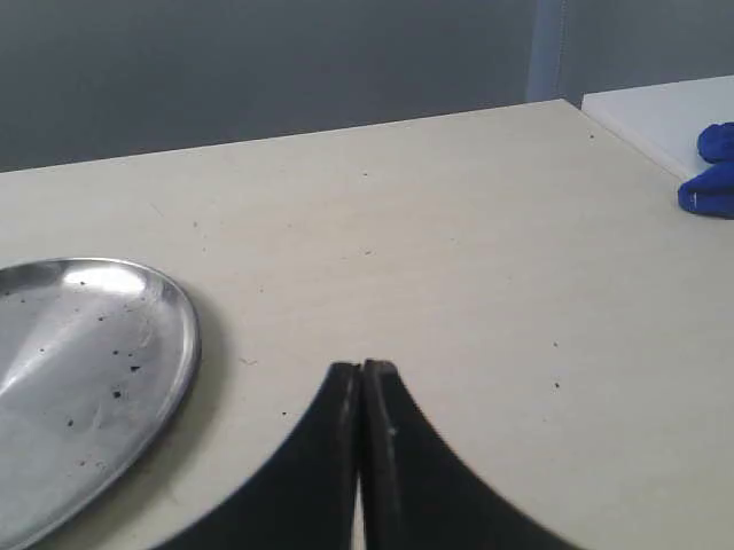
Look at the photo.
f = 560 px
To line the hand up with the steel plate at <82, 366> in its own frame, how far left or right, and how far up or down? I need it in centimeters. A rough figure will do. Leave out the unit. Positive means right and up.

(-18, -13)

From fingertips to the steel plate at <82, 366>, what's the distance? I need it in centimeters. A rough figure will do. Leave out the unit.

31

